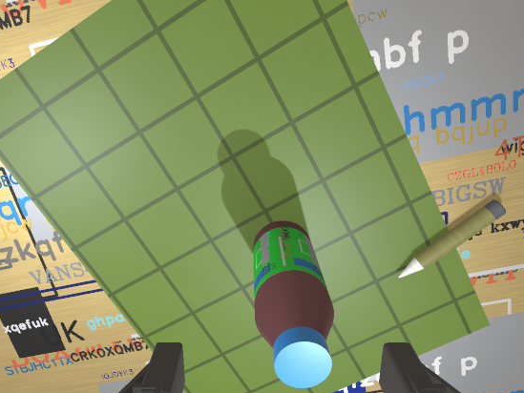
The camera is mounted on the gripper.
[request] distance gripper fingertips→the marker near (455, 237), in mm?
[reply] 262 millimetres.
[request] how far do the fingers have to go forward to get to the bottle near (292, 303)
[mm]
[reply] 100 millimetres.
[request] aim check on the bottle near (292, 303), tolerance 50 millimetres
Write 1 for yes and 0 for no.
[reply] 1
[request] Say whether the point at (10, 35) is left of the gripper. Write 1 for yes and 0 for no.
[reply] 1
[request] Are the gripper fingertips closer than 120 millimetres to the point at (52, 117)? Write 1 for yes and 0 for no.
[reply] 0
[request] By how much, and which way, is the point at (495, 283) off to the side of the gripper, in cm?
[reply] Right: 20.5 centimetres.
